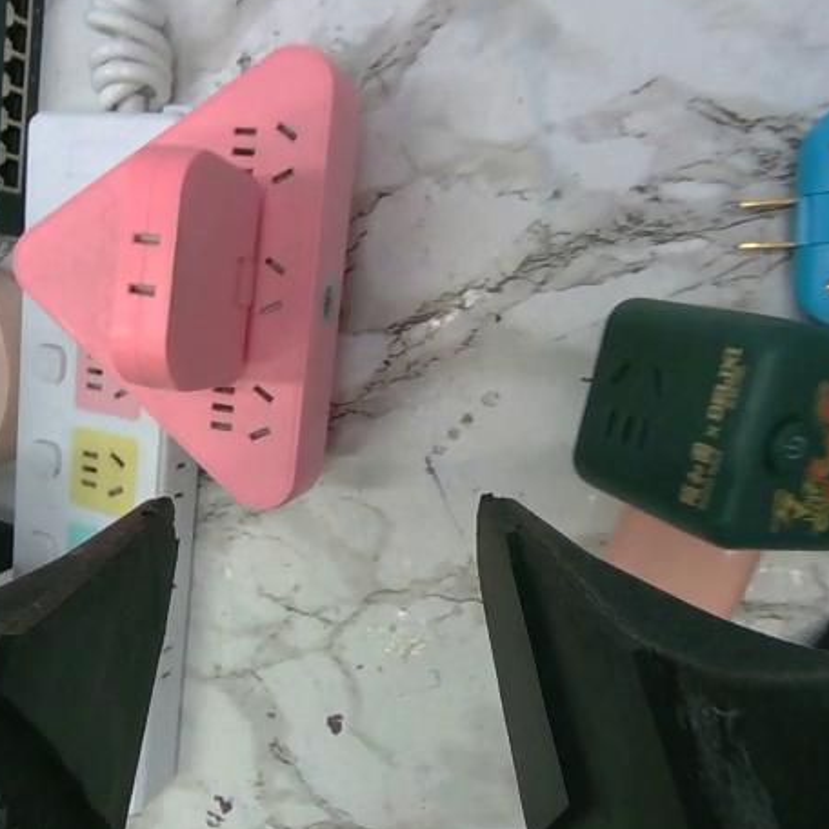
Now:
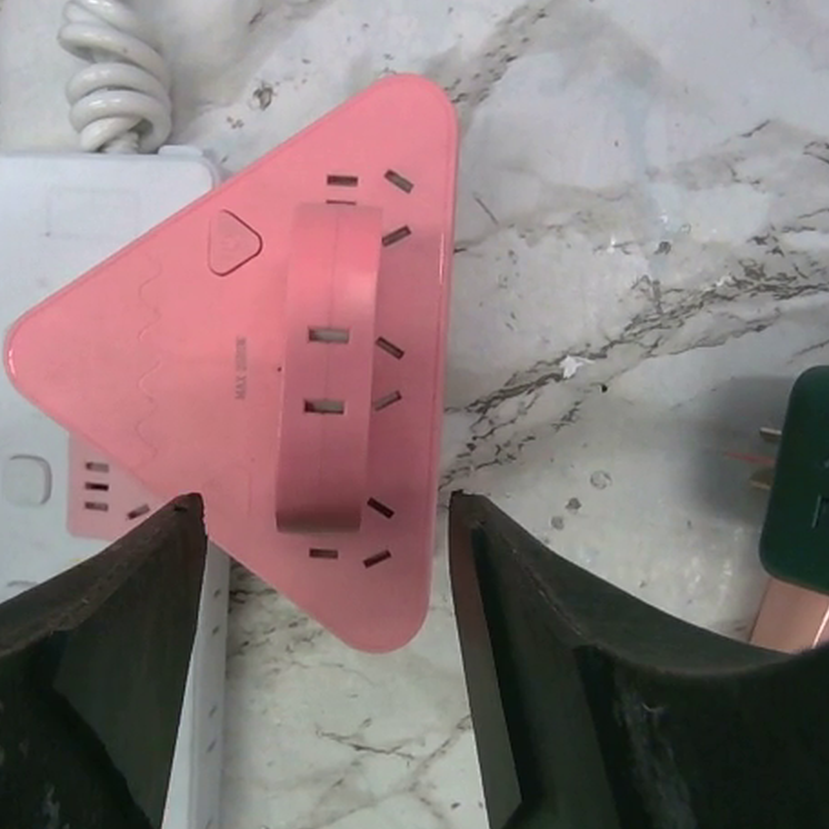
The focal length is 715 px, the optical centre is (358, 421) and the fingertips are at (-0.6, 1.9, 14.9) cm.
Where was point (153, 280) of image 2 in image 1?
[111, 208]
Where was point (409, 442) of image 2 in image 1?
[289, 343]
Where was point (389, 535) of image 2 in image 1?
[271, 417]
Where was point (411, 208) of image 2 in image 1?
[295, 153]
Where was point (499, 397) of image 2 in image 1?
[411, 322]
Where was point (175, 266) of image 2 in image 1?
[126, 197]
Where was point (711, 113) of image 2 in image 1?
[605, 72]
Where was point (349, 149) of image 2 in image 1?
[252, 106]
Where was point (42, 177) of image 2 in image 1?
[67, 131]
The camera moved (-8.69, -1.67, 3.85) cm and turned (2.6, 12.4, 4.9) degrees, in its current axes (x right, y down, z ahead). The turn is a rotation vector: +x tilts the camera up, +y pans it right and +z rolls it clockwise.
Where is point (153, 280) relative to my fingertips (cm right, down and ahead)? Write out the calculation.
Same point in image 1: (111, 208)
Lens distortion: small
Corrected for the turn = (111, 208) rotated by (-2.6, -12.4, -4.9) degrees = (-93, 253)
Disparity in x = -93 - 153 = -246 px
Pixels from centre = -93 - 358 = -451 px
Depth = (focal length × move right - pixels from centre × move ahead) / disparity = (715 × (-8.69) - (-451) × 3.85) / (-246) = (-6213.35 - (-1736.35)) / (-246) = -4477 / (-246) = 18.2 cm
Right of the camera = (x - centre x) × depth / focal length = (153 - 358) × 18.2 / 715 = -5.2 cm
Down from the camera = (y - centre y) × depth / focal length = (280 - 421) × 18.2 / 715 = -3.6 cm
Offset = (right, down, depth) - fingertips = (-5.2, -3.6, 18.2) - (-0.6, 1.9, 14.9) = (-4.6, -5.5, 3.3) cm
If I closed now, would that point be between the fingertips? no
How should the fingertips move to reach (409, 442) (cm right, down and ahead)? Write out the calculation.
Same point in image 1: (289, 343)
Lens distortion: small
Corrected for the turn = (289, 343) rotated by (-2.6, -12.4, -4.9) degrees = (122, 386)
Disparity in x = 122 - 409 = -287 px
Pixels from centre = 122 - 358 = -236 px
Depth = (focal length × move right - pixels from centre × move ahead) / disparity = (715 × (-8.69) - (-236) × 3.85) / (-287) = (-6213.35 - (-908.6)) / (-287) = -5304.75 / (-287) = 18.5 cm
Right of the camera = (x - centre x) × depth / focal length = (409 - 358) × 18.5 / 715 = 1.3 cm
Down from the camera = (y - centre y) × depth / focal length = (442 - 421) × 18.5 / 715 = 0.5 cm
Offset = (right, down, depth) - fingertips = (1.3, 0.5, 18.5) - (-0.6, 1.9, 14.9) = (1.9, -1.4, 3.6) cm
If I closed now, would that point be between the fingertips? no
